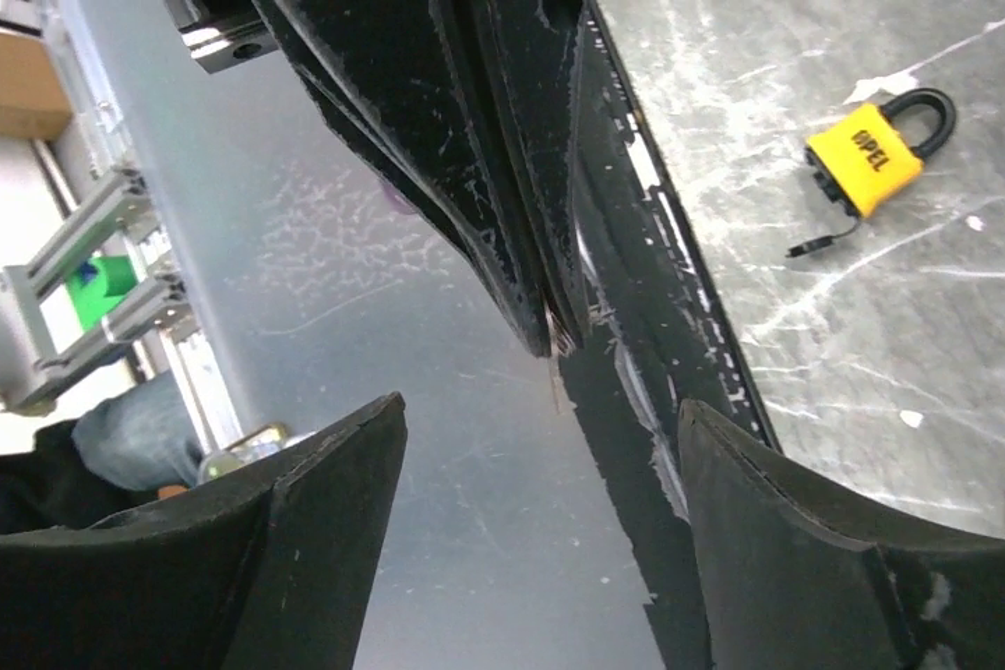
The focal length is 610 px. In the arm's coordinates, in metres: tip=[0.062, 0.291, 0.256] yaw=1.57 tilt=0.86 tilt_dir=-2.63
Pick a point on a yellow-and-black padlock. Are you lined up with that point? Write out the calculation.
Yellow-and-black padlock: at (867, 157)
Going straight down, the gripper lands at: (759, 309)
Gap right in the picture ~ 0.055 m
Gap up in the picture ~ 0.081 m
Picture right, in the arm's axes = (cos(yaw), sin(yaw)) = (cos(1.57), sin(1.57)) = (0.001, 1.000)
Picture up, in the arm's axes = (-sin(yaw), cos(yaw)) = (-1.000, 0.001)
Move = gap right * picture right + gap up * picture up = 0.055 * (0.001, 1.000) + 0.081 * (-1.000, 0.001) = (-0.081, 0.055) m
Goal = tip + move = (0.062, 0.291) + (-0.081, 0.055) = (-0.019, 0.346) m
Distance to move = sqrt((-0.081)**2 + 0.055**2) = 0.098 m
Lined up (within 0.02 m)? 0.098 >= 0.02, so no
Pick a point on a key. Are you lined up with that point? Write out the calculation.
Key: at (560, 330)
Going straight down, the gripper lands at: (759, 309)
Gap right in the picture ~ 0.008 m, after correcting for the viewing angle (in raw pixels, the point is left of the landing spot)
Gap up in the picture ~ 0.021 m, after correcting for the viewing angle (in raw pixels, the point is below the landing spot)
Picture right, in the arm's axes = (cos(yaw), sin(yaw)) = (cos(1.57), sin(1.57)) = (0.001, 1.000)
Picture up, in the arm's axes = (-sin(yaw), cos(yaw)) = (-1.000, 0.001)
Move = gap right * picture right + gap up * picture up = 0.008 * (0.001, 1.000) + 0.021 * (-1.000, 0.001) = (-0.021, 0.008) m
Goal = tip + move = (0.062, 0.291) + (-0.021, 0.008) = (0.041, 0.299) m
Distance to move = sqrt((-0.021)**2 + 0.008**2) = 0.022 m
Lined up (within 0.02 m)? 0.022 >= 0.02, so no
